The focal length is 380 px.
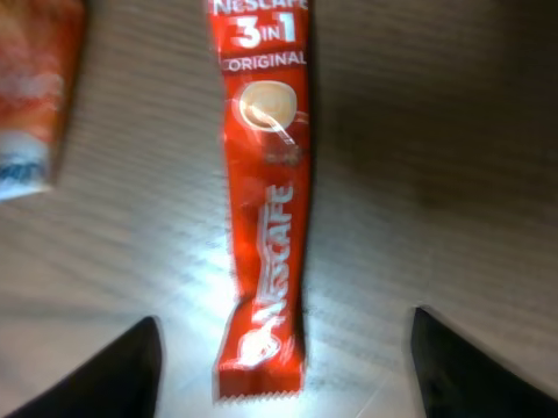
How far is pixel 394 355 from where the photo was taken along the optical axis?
0.461 ft

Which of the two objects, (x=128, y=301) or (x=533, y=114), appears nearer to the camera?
(x=533, y=114)

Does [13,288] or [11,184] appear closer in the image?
[11,184]

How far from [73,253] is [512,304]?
0.17 m

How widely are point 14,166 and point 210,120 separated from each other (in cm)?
7.0

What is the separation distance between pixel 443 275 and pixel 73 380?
0.376 feet

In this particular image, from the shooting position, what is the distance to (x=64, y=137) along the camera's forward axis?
0.476 feet

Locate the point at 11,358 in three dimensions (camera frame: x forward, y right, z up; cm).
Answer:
(17.3, -12.4, -6.9)

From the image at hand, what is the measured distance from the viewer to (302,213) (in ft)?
0.42

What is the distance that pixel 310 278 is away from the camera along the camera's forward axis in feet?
0.46

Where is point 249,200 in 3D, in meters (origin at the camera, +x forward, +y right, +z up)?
(0.125, -0.010, 0.003)

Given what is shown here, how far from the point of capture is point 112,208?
14.8 cm

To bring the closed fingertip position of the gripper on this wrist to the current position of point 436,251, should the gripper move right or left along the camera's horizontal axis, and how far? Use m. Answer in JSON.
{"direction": "right", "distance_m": 0.055}

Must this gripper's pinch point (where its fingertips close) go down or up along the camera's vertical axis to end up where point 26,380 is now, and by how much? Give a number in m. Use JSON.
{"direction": "down", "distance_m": 0.046}

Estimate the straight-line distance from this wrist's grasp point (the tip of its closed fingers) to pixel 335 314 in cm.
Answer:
5.1

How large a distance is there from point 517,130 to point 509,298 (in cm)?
5.7

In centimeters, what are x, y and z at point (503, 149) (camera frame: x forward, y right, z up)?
(12.0, 7.2, 1.9)

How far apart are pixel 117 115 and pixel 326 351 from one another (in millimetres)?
119

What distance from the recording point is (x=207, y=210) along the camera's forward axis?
0.14m

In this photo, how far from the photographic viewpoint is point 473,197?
0.409ft

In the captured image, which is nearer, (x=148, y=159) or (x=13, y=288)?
(x=148, y=159)

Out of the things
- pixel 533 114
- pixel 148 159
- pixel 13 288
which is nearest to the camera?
pixel 533 114

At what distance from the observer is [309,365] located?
0.482 ft

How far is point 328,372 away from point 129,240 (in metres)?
0.09

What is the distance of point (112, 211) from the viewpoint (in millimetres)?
148

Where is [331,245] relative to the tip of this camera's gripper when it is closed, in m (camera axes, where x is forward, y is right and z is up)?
(0.041, 0.020, 0.021)

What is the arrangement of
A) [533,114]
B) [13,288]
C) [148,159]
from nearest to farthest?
[533,114]
[148,159]
[13,288]
